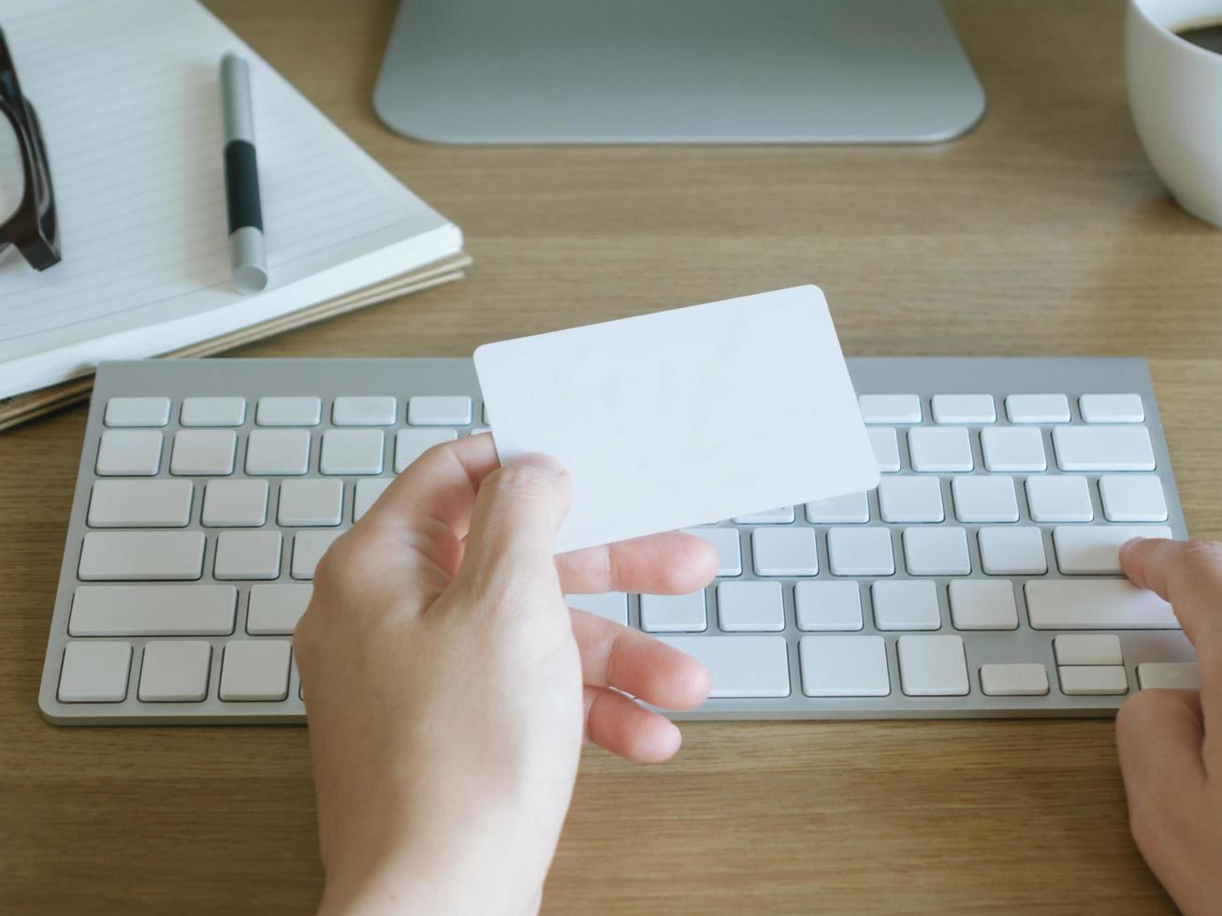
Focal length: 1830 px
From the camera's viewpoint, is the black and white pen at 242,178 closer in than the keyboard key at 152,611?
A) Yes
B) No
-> B
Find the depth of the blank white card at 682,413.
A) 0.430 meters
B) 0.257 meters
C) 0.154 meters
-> A
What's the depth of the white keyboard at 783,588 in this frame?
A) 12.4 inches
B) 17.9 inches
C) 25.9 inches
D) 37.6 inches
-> B
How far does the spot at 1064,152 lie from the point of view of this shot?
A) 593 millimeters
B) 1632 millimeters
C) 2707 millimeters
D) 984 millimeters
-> A
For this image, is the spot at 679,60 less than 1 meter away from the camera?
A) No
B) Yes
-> B
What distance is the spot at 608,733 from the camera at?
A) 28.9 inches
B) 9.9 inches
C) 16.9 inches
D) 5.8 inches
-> C
